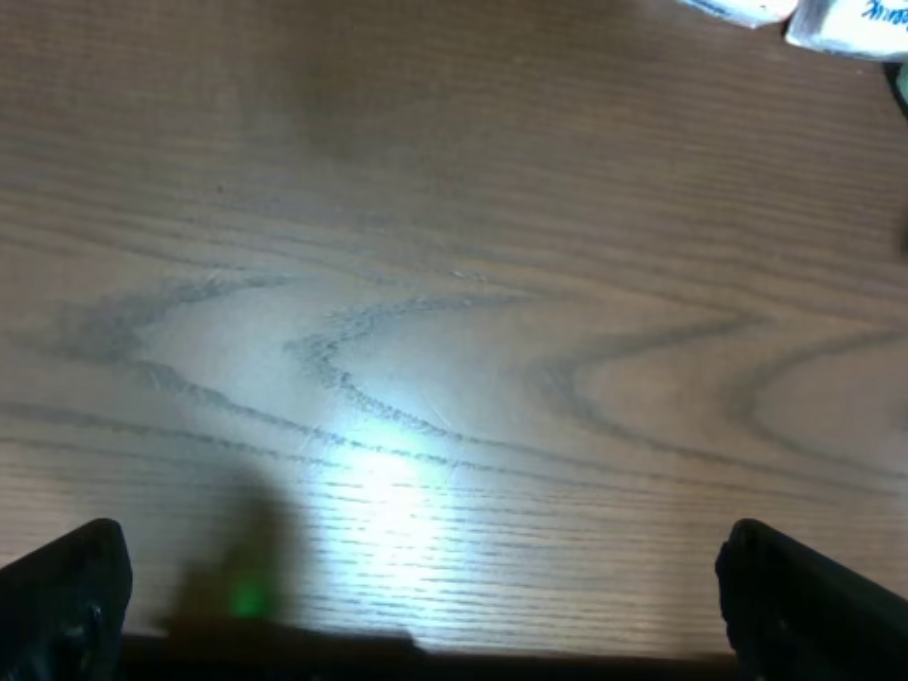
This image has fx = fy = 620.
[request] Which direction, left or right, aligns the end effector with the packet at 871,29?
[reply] right
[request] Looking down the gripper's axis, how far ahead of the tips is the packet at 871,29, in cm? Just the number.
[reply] 18.7
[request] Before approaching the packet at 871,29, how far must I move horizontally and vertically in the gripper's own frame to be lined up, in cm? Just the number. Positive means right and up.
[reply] (17.1, 7.7)
